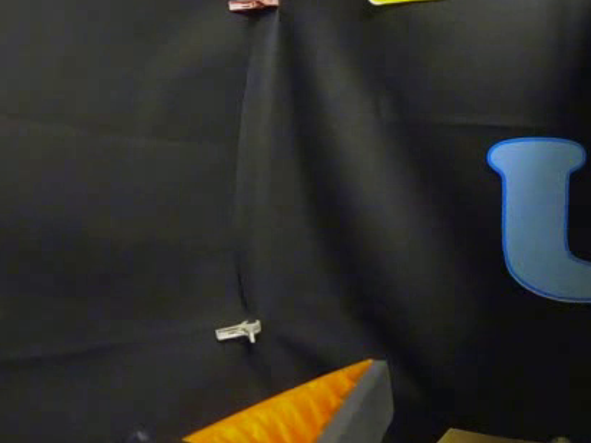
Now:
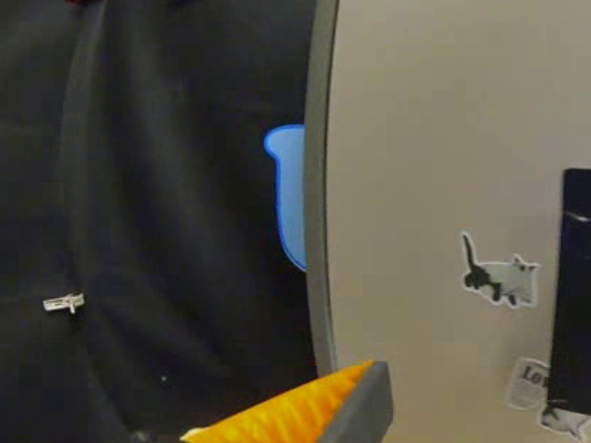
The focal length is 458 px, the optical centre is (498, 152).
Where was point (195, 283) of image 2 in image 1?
[402, 307]
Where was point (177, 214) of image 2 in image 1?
[383, 236]
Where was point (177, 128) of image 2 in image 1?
[383, 145]
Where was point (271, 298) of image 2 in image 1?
[496, 328]
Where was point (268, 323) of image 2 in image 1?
[492, 354]
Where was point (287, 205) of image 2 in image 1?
[515, 225]
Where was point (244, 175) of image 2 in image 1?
[465, 196]
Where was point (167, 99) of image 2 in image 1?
[368, 115]
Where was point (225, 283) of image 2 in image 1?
[438, 306]
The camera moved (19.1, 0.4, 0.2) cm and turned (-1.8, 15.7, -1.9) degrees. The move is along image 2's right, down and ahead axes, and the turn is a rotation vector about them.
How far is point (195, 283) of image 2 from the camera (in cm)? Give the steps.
Match in image 1: (402, 307)
Lens distortion: too large to triangulate
Depth: about 71.3 cm
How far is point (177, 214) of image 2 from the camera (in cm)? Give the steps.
Match in image 1: (383, 236)
Lens distortion: too large to triangulate
Depth: about 70.7 cm
